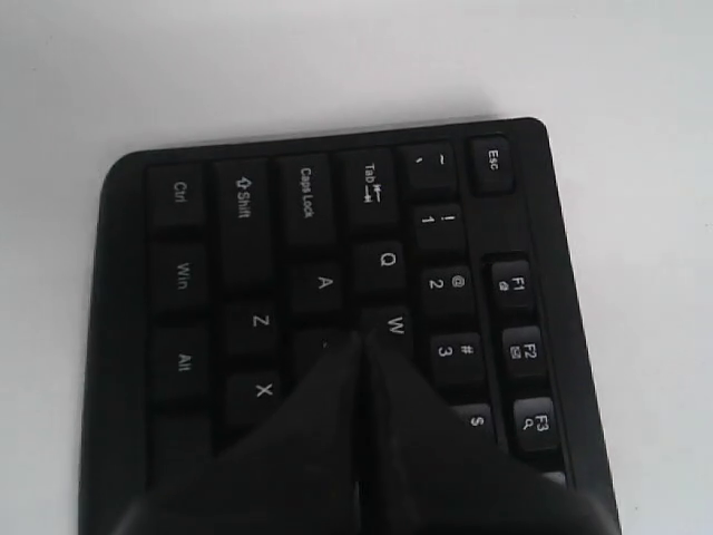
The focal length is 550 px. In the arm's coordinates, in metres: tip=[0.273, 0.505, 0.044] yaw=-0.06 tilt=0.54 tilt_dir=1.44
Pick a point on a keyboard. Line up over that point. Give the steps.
Keyboard: at (243, 255)
Where the gripper would land: (349, 382)
Offset right in the image: about -0.032 m
Offset up in the image: about 0.036 m
Image right, in the arm's axes = (cos(yaw), sin(yaw)) = (cos(-0.06), sin(-0.06)) = (0.998, -0.060)
Image up, in the arm's axes = (-sin(yaw), cos(yaw)) = (0.060, 0.998)
Move = offset right * image right + offset up * image up = -0.032 * (0.998, -0.060) + 0.036 * (0.060, 0.998) = (-0.030, 0.038) m
Target = tip + move = (0.273, 0.505) + (-0.030, 0.038) = (0.243, 0.543) m
Length of the move = sqrt((-0.030)^2 + 0.038^2) = 0.048 m
Already lined up (within 0.02 m)? 0.048 >= 0.02, so no
